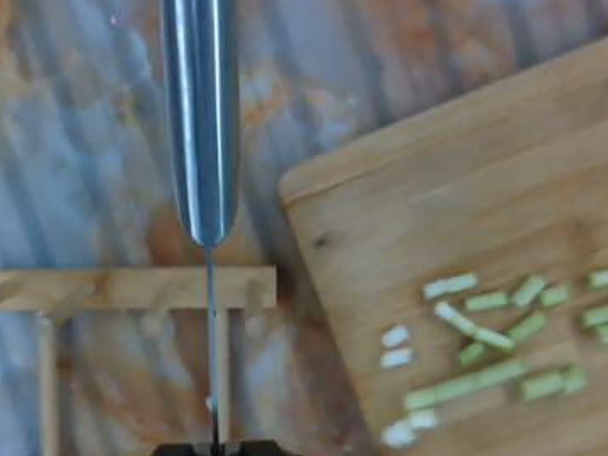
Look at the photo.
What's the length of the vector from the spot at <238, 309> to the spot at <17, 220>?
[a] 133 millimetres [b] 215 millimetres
[a] 133 millimetres
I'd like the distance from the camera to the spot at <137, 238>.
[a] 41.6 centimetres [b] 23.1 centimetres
[a] 41.6 centimetres
